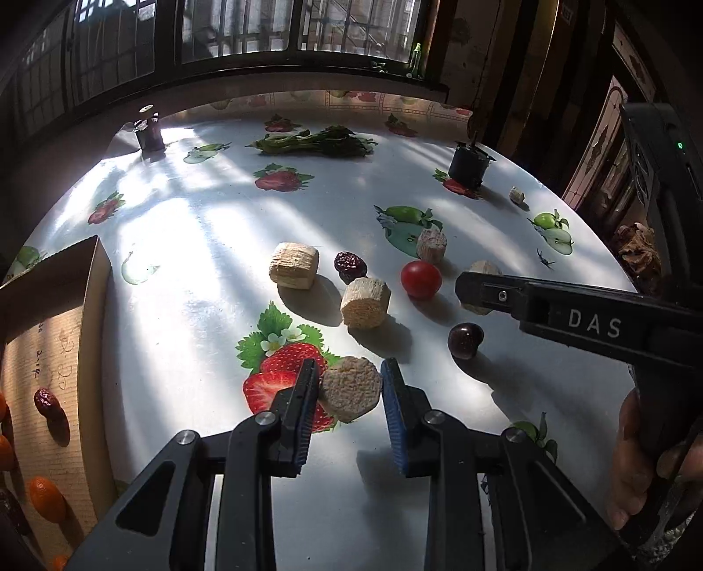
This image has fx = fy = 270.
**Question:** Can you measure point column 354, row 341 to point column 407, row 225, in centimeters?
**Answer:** 15.4

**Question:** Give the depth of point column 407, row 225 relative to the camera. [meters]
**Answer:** 0.276

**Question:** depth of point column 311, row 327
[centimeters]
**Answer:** 18.4

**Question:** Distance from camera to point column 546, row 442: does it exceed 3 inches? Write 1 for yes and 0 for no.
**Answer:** 1

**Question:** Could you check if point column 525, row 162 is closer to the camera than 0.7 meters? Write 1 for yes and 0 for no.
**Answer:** 0

